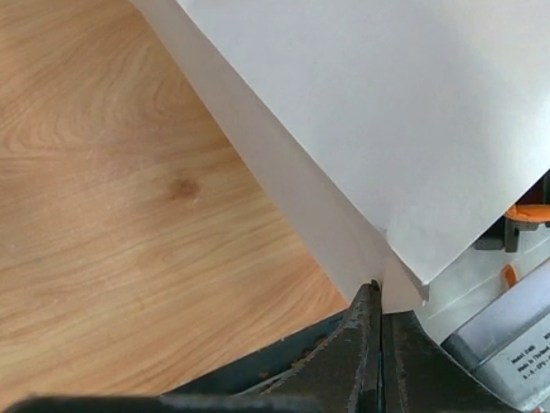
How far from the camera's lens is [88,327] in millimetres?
346

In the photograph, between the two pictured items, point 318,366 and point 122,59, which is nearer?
point 318,366

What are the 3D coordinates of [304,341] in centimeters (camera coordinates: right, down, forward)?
(2.1, 9.3, 37.8)

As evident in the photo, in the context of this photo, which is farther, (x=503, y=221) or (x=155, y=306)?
(x=155, y=306)

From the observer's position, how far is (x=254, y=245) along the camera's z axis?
13.80 inches

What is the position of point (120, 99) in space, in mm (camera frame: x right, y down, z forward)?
(-82, -58, 324)

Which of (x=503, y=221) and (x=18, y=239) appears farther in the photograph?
(x=18, y=239)

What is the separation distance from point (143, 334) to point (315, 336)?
0.366 ft

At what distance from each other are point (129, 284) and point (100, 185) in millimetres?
61

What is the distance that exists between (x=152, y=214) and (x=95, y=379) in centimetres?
10.8

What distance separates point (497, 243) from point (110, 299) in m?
0.238

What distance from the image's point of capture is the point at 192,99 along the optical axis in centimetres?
32.8

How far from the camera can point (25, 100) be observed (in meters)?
0.318

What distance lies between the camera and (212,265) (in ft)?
1.146

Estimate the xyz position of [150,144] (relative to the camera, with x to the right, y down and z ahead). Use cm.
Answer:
(-6.8, -3.5, 33.1)

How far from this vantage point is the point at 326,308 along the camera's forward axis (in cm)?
36.6

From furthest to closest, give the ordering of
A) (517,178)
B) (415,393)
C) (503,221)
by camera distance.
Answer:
(503,221), (517,178), (415,393)

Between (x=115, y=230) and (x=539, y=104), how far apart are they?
0.274 m

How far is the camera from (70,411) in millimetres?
36

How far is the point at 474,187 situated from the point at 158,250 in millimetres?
258

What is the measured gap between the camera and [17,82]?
0.315 m

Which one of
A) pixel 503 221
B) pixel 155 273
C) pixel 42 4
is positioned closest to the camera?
pixel 503 221

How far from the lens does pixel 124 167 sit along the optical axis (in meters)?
0.331
